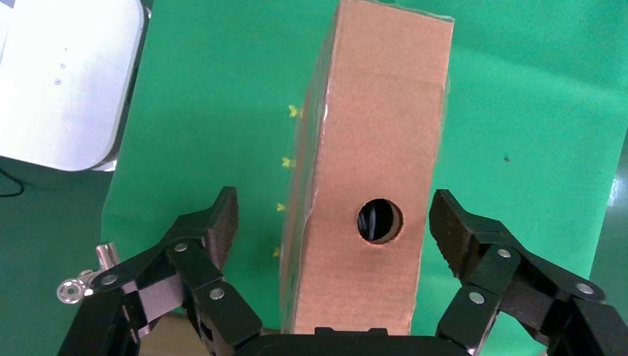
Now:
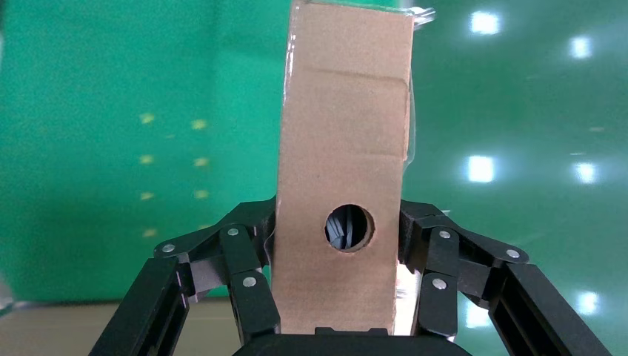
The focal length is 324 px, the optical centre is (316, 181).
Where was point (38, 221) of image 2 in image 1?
[164, 202]
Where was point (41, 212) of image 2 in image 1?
[168, 192]
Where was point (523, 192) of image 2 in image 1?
out of view
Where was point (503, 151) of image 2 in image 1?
out of view
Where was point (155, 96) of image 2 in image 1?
[305, 69]
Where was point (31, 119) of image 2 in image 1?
[170, 84]
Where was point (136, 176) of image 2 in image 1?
[271, 166]
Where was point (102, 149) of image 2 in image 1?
[238, 128]
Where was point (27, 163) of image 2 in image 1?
[161, 135]
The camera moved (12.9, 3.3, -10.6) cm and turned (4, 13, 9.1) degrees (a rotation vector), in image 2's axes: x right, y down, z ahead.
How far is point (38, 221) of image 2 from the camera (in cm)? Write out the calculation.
In image 1: (164, 202)
Lens distortion: small
Corrected for the turn = (164, 202) rotated by (-4, -13, -9.1) degrees = (68, 264)
Shift in y = 264 - 221 = 43 px
Pixels from centre = 264 - 181 = 83 px
Depth = (focal length · move down - pixels from centre · move ahead) / shift = (324 · 3.3 - 83 · (-10.6)) / 43 = (1069.2 - (-879.8)) / 43 = 1949 / 43 = 45.3 cm
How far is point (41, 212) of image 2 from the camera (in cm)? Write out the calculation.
In image 1: (168, 192)
Lens distortion: small
Corrected for the turn = (168, 192) rotated by (-4, -13, -9.1) degrees = (72, 251)
Shift in y = 251 - 212 = 39 px
Pixels from centre = 251 - 181 = 70 px
Depth = (focal length · move down - pixels from centre · move ahead) / shift = (324 · 3.3 - 70 · (-10.6)) / 39 = (1069.2 - (-742)) / 39 = 1811.2 / 39 = 46.4 cm
